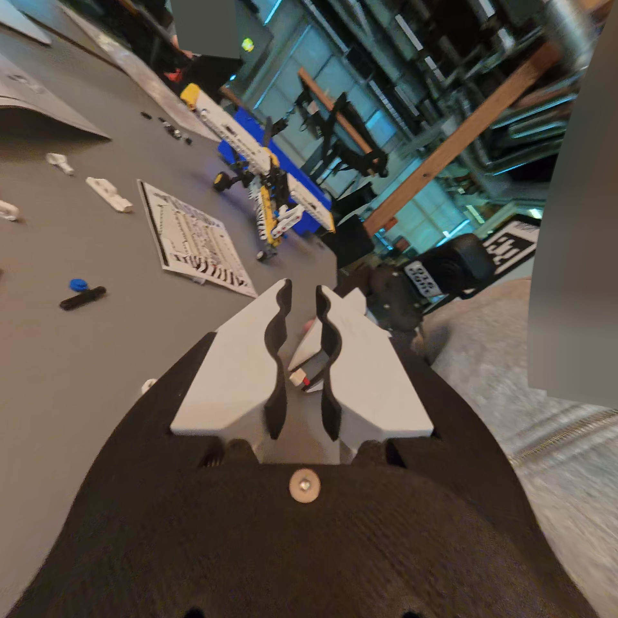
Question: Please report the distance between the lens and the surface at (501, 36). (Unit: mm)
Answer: That's 2173 millimetres.

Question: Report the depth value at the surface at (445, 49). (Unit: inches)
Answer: 133.9 inches or so.

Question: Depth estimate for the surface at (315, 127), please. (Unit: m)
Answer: Roughly 2.035 metres.

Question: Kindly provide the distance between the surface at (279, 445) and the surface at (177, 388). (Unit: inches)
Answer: It's about 4.8 inches.

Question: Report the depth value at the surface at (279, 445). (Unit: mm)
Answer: Depth: 174 millimetres.

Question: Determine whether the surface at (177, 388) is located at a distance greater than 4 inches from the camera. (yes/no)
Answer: no

